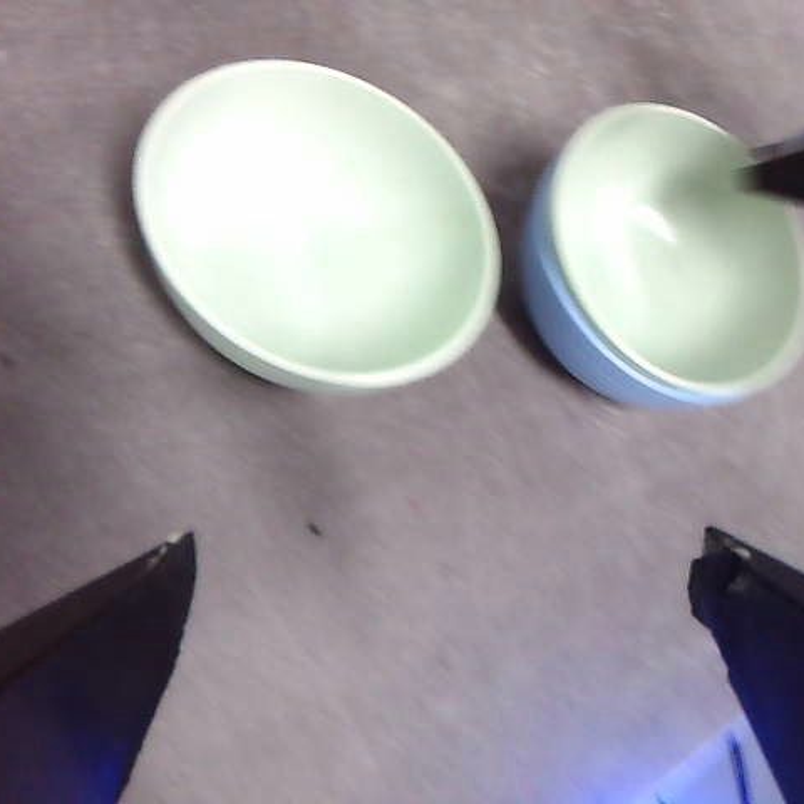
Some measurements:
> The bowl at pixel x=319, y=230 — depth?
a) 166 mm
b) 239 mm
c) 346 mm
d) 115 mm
c)
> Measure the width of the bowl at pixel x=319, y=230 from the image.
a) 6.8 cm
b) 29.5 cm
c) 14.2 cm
c)
